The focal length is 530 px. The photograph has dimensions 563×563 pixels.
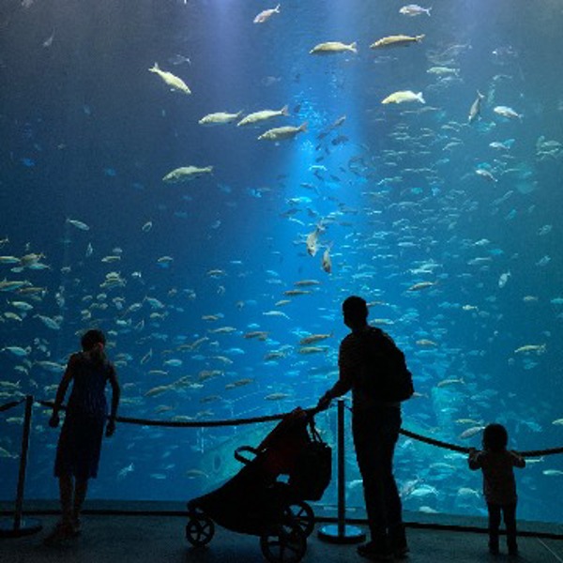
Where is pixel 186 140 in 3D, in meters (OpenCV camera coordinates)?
(-4.24, -6.28, 23.48)

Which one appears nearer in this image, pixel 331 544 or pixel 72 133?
pixel 331 544

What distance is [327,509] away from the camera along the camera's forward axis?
5.70 m

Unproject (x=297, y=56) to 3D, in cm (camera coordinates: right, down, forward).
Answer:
(67, -911, 2139)

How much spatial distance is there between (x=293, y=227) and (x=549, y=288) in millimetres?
17356

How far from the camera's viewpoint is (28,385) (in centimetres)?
2336

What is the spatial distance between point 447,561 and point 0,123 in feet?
71.3

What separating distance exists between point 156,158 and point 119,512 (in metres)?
20.2

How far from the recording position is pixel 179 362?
620 inches

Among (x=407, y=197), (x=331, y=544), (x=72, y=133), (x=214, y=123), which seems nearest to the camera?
(x=331, y=544)

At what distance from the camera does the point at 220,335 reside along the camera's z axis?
3416 centimetres

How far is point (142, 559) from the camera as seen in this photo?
3.86m

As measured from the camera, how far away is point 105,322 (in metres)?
25.1

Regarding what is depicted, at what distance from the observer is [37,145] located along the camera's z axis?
71.2 feet

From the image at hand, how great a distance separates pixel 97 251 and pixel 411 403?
16751 millimetres

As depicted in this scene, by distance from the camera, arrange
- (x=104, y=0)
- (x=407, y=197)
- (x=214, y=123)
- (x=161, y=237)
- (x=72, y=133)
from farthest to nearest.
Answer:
(x=407, y=197) > (x=161, y=237) > (x=72, y=133) > (x=104, y=0) > (x=214, y=123)

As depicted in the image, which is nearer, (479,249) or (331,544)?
(331,544)

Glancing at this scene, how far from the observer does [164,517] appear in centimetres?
525

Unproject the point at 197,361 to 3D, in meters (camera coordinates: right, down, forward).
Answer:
(-5.39, 5.15, 33.91)

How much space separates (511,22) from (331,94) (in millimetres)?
8174

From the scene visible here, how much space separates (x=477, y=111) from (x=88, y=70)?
1463 centimetres

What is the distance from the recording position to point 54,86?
20438mm

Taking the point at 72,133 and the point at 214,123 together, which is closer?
the point at 214,123
